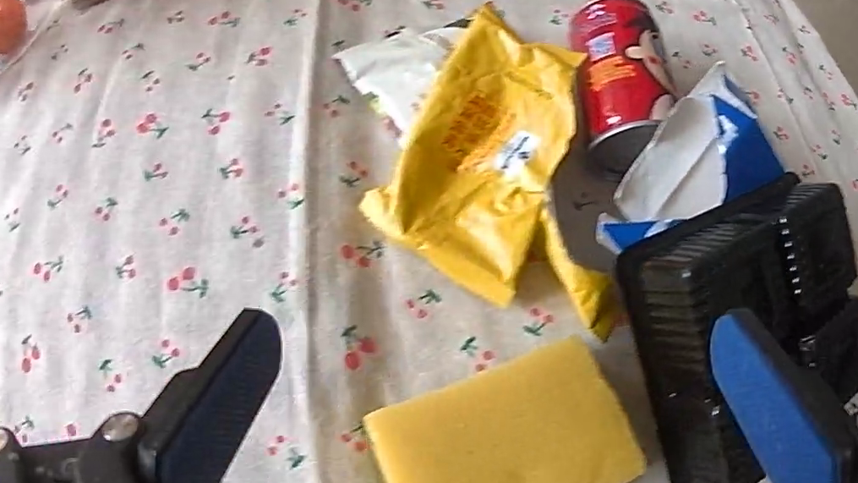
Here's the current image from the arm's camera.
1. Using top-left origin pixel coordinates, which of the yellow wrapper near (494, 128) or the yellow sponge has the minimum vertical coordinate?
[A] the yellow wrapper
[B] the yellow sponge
A
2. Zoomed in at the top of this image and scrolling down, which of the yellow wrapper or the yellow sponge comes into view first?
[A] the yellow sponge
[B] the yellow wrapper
B
